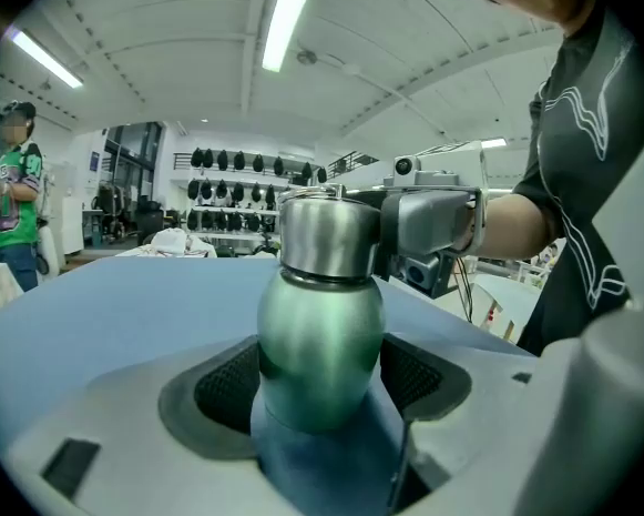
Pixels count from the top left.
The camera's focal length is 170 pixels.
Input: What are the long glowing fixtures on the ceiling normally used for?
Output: Lighting the room
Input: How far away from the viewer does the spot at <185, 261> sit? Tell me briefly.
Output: The spot at <185, 261> sits about 0.4 m away.
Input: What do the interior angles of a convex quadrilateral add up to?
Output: They add up to 360 degrees.
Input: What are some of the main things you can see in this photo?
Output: A bottle, a blue tabletop, shelves, people
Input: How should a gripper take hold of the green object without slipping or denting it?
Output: Grip its sides firmly but gently
